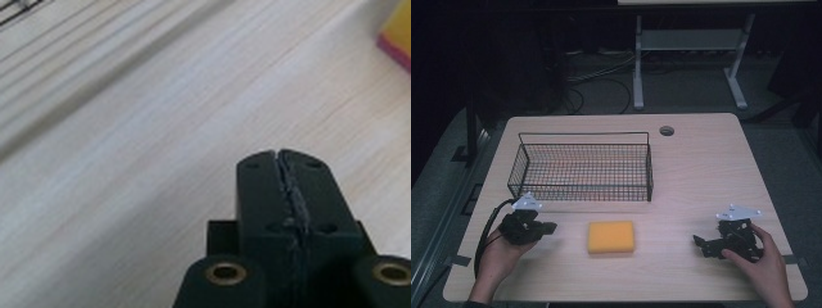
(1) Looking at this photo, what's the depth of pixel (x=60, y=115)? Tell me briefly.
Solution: Maybe 15.2 cm.
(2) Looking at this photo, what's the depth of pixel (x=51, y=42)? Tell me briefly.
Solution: Maybe 16.1 cm.
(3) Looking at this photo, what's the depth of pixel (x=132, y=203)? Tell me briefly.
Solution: Maybe 14.5 cm.
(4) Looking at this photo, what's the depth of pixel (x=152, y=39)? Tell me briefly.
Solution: Maybe 16.4 cm.
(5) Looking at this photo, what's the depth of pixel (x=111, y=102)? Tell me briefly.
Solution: Maybe 15.5 cm.
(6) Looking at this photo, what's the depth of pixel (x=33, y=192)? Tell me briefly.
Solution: Maybe 14.4 cm.
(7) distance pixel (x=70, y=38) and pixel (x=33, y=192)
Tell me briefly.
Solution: About 5.1 cm apart.
